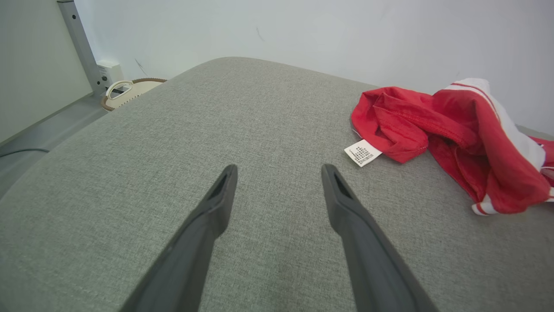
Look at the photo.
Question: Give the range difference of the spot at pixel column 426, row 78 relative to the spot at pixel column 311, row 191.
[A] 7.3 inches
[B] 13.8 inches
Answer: B

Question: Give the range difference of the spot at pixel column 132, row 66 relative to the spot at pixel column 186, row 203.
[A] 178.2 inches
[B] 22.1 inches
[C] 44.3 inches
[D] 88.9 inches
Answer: B

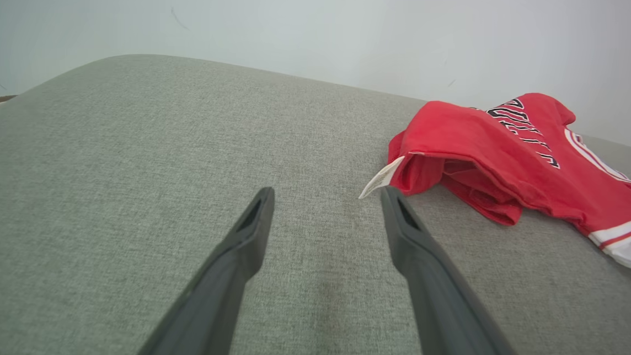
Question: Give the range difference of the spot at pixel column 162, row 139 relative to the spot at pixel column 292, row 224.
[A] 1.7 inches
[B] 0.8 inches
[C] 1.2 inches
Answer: A

